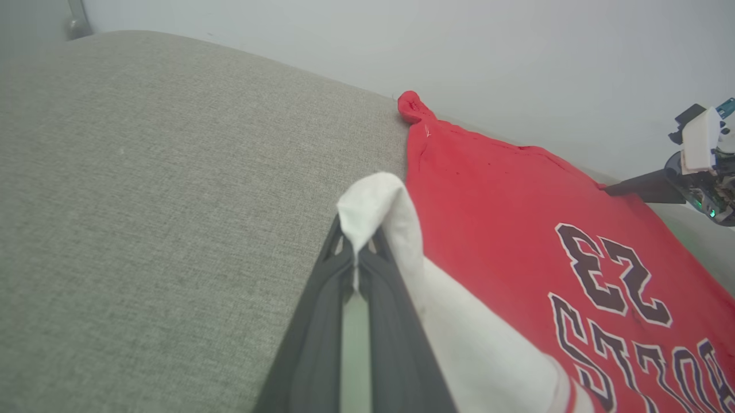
Of pixel x=460, y=189 and the pale wall at x=402, y=46, the one sitting further away is the pale wall at x=402, y=46.
As the crow flies, the pale wall at x=402, y=46 to pixel x=460, y=189 is 39 cm.
Seen from the camera, pixel x=61, y=272 lies at a depth of 13 cm.
